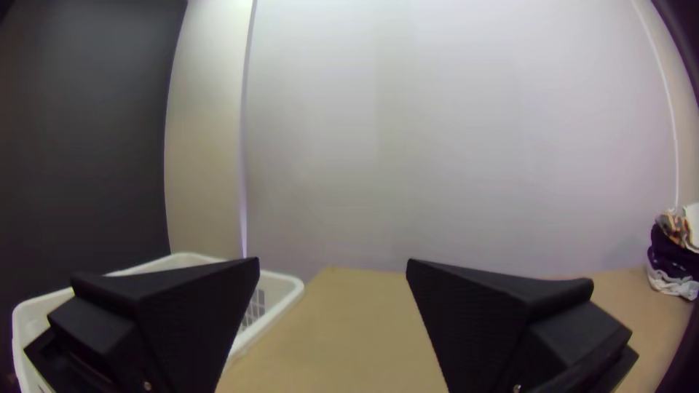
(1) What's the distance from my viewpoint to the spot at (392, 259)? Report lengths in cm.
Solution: I'd estimate 67.4 cm.
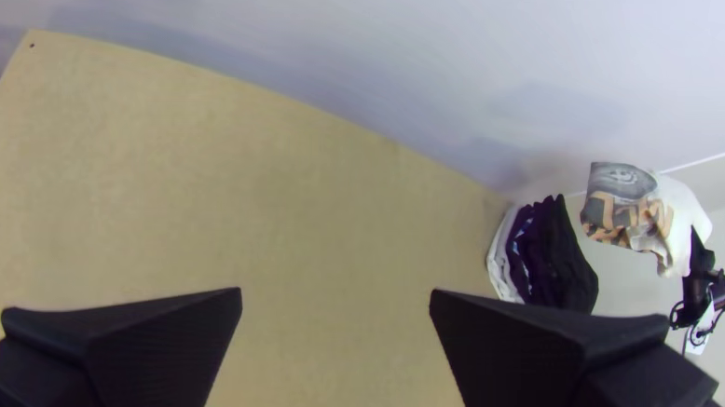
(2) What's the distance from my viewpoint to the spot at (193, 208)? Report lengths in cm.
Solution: I'd estimate 31.6 cm.
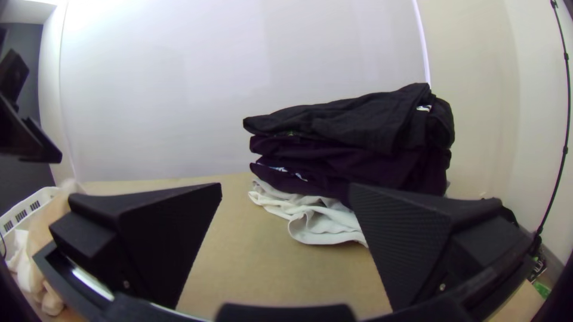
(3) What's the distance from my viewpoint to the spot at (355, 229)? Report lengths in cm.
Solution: I'd estimate 23.0 cm.
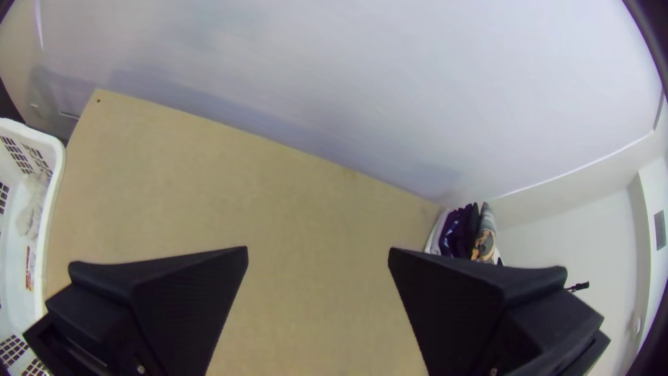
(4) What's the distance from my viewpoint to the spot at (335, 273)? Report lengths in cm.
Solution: I'd estimate 46.5 cm.
